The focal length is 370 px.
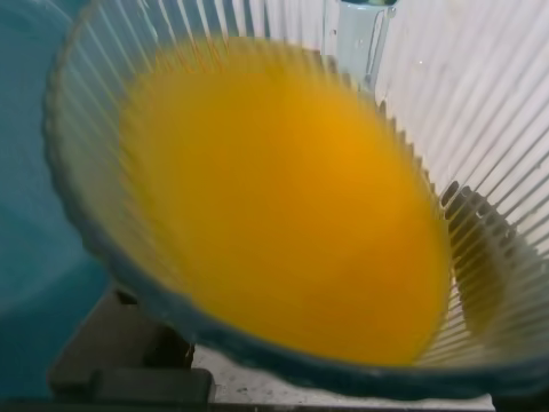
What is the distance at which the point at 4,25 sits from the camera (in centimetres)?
20.3

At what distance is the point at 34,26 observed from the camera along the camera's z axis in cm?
20.9

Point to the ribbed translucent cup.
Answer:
(531,126)

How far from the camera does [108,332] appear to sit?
77mm

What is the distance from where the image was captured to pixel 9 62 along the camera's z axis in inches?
7.92

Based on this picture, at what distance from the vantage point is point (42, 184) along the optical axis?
19.6cm

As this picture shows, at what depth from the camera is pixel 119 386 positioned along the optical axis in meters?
0.07
